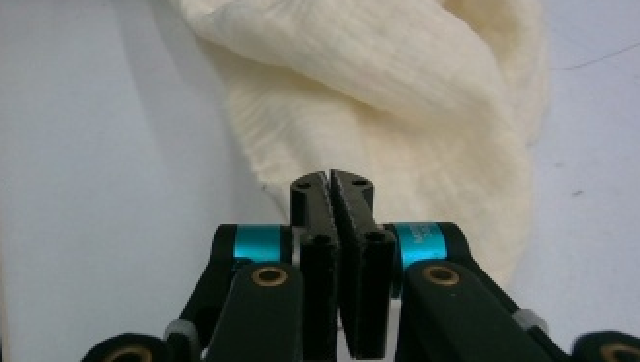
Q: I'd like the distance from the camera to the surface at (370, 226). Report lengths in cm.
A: ~8 cm
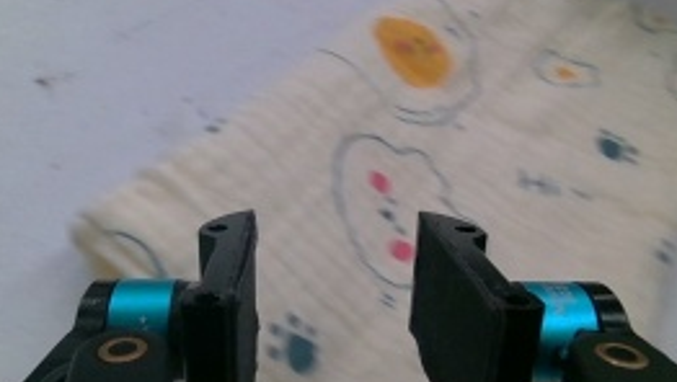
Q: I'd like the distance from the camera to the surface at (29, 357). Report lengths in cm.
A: ~13 cm
